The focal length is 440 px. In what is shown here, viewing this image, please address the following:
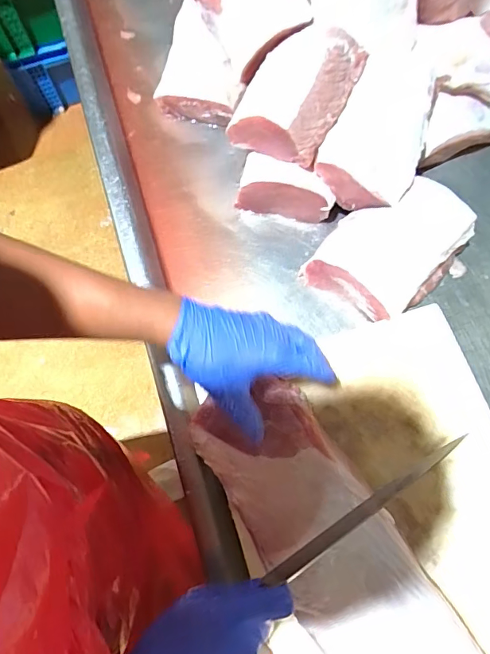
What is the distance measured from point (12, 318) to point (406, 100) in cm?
50.5

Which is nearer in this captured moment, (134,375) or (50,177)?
(134,375)

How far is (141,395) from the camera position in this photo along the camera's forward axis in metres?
1.381

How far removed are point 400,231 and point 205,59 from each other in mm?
357

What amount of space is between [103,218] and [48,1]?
62.3 cm

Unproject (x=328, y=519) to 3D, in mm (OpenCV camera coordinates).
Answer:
(76, 176, 405)

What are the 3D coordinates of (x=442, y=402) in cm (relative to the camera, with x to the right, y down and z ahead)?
(23.2, 8.9, 52.0)

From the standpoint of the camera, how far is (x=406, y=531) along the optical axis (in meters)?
0.466

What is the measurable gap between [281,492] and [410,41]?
573 mm

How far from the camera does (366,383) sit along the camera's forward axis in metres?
0.509

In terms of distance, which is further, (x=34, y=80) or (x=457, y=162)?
(x=34, y=80)

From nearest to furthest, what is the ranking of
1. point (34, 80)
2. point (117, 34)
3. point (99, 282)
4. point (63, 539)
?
point (63, 539) → point (99, 282) → point (117, 34) → point (34, 80)

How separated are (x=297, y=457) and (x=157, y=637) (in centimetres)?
18.5

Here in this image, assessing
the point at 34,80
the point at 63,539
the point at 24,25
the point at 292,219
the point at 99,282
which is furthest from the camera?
the point at 34,80

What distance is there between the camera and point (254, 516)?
1.396 feet

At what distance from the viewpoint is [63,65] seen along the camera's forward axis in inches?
58.07

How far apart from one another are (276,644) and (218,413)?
237 millimetres

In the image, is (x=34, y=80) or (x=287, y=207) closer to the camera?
(x=287, y=207)

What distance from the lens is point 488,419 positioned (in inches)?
20.46

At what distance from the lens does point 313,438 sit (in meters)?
0.437

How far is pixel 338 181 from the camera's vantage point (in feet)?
1.715

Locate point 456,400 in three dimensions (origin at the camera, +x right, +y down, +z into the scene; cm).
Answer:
(25.0, 8.7, 52.2)

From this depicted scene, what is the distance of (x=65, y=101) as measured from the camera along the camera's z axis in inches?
65.24
